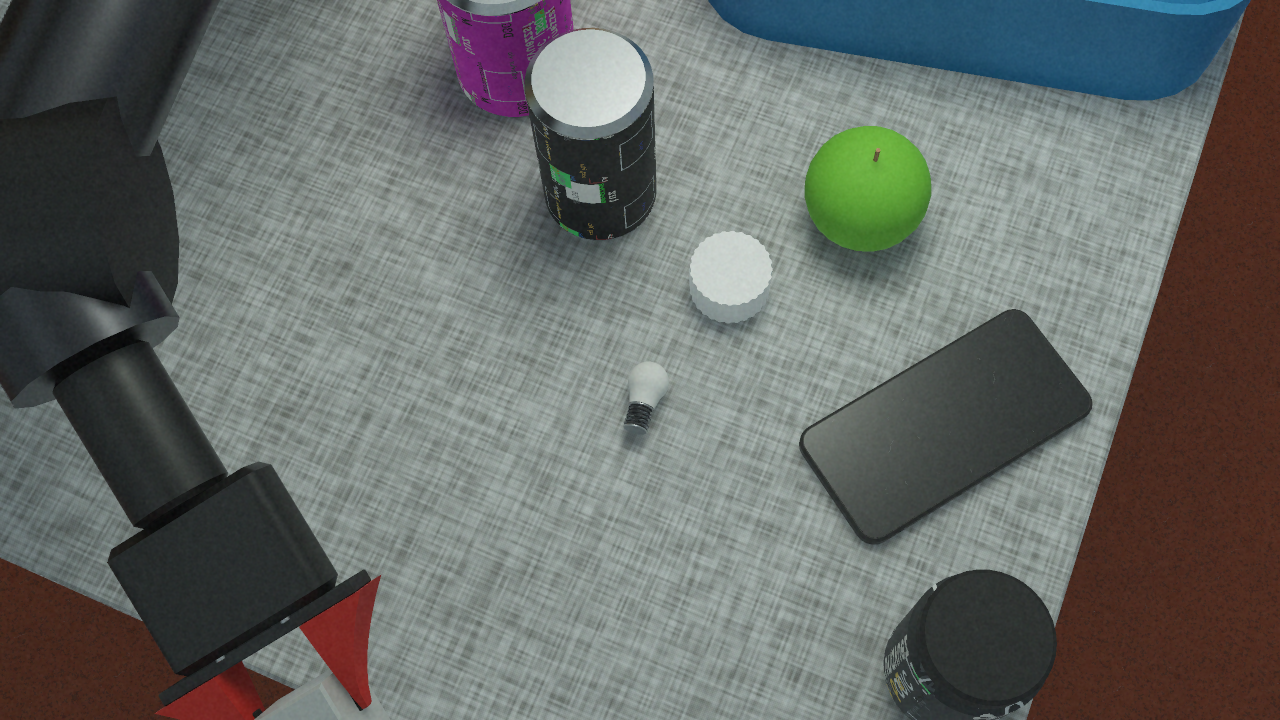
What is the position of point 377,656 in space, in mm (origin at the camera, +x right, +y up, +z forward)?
(-136, -154, 696)

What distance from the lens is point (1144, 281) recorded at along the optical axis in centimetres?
76.4

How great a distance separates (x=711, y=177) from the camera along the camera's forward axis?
79.5cm

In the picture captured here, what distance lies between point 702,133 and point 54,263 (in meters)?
0.395

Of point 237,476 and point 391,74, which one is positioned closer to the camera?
point 237,476

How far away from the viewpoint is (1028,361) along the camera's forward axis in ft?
2.424

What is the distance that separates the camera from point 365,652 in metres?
0.580

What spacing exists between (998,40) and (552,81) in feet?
0.908

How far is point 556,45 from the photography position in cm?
68.7

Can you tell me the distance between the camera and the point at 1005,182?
2.590 ft

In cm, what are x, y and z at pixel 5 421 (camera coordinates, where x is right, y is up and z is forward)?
(-35.5, -3.4, 75.0)

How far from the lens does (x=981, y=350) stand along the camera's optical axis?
0.742 metres

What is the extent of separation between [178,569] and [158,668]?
1.157m

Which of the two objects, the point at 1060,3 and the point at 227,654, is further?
the point at 1060,3

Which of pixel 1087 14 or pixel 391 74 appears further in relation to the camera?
pixel 391 74

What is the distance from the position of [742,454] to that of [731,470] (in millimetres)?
11

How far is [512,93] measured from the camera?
2.574ft
